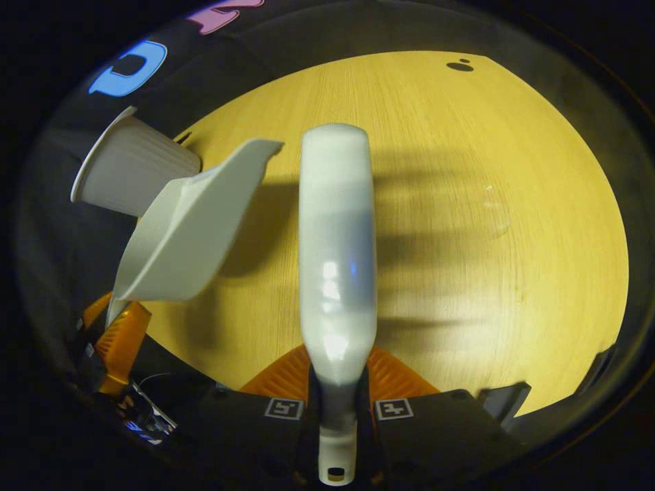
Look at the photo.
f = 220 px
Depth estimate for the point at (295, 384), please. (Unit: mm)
83 mm
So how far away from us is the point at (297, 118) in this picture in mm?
286 mm
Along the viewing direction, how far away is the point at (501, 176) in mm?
158 mm
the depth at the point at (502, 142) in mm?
159 mm
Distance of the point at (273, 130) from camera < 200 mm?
no
